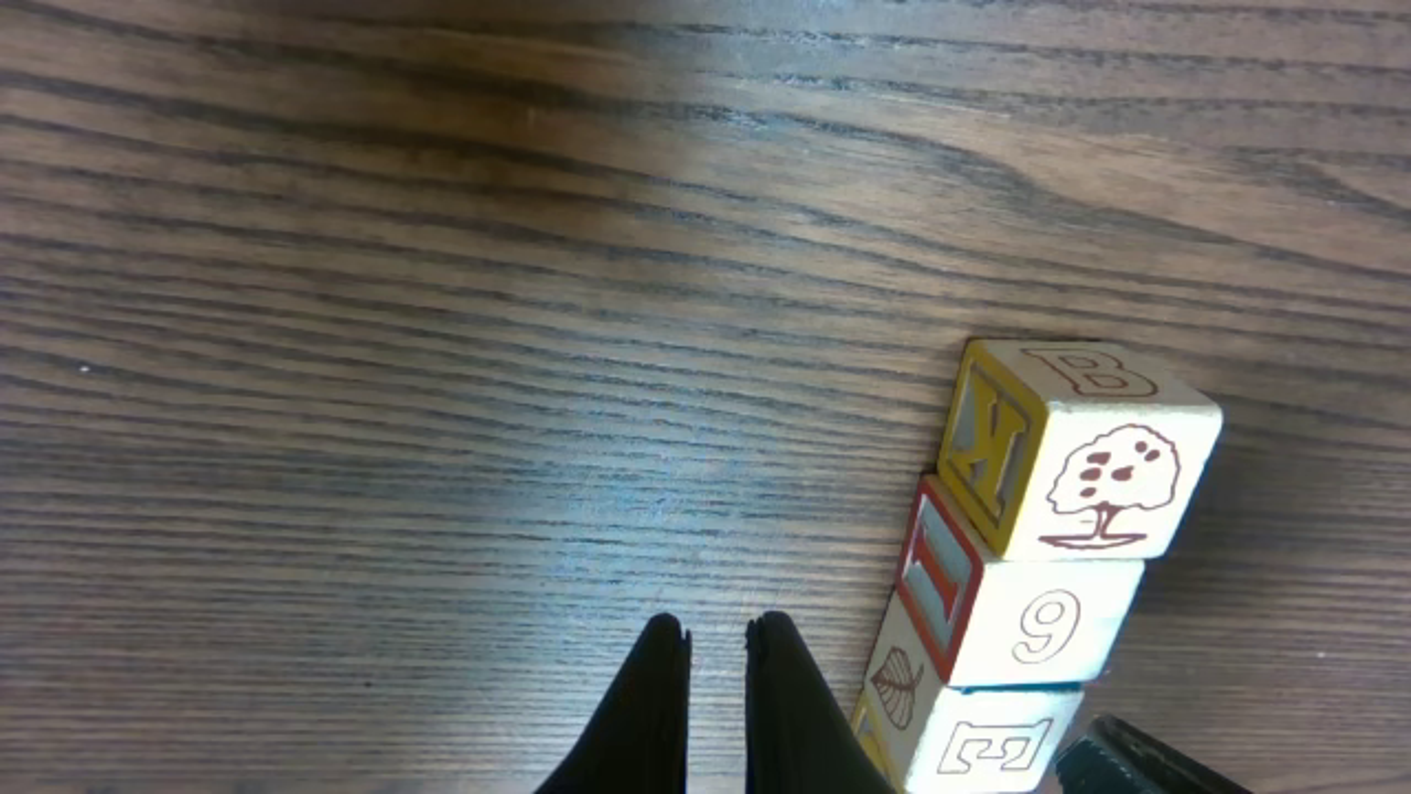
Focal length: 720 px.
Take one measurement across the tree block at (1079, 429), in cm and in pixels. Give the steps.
Real size ~ 3.9 cm
Edge pixels: (1075, 556), (1082, 342)
Size in pixels = sqrt((1082 - 1075)**2 + (556 - 342)**2) = 214 px
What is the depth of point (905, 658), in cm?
15.1
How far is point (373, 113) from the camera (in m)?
0.11
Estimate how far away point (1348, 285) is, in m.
0.14
